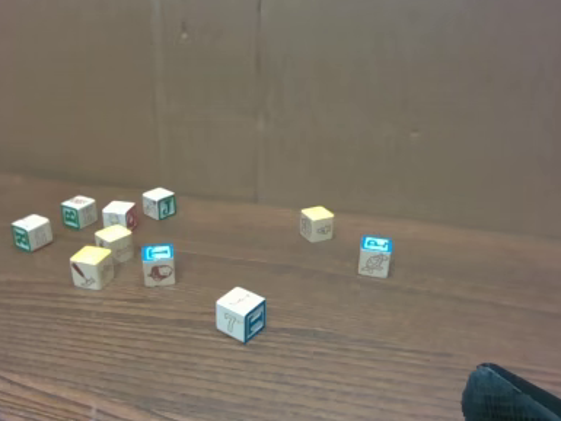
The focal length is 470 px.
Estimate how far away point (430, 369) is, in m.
0.363
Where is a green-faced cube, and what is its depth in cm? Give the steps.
Location: (31, 227)
Edge pixels: (15, 241), (50, 223)
Span in pixels = sqrt((50 - 15)^2 + (241 - 223)^2) = 39 px
True span ≈ 4.2 cm
Depth = focal length * true span / span in pixels = 470 * 4.2 / 39 = 50.6 cm
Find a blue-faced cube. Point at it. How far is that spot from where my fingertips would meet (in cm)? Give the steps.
Where the fingertips would meet: at (238, 385), depth ≈ 9.5 cm
Blue-faced cube: at (241, 306), depth ≈ 38.9 cm
Forward = object depth - fingertip depth = 38.9 - 9.5 = 29.4 cm
Right of the fingertips ≈ 0.2 cm
Down from the fingertips ≈ 4.3 cm
Total distance = sqrt(forward^2 + right^2 + down^2) = sqrt(29.4^2 + 0.2^2 + 4.3^2) = 29.7 cm
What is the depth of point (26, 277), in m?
0.483
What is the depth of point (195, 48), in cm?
60.0
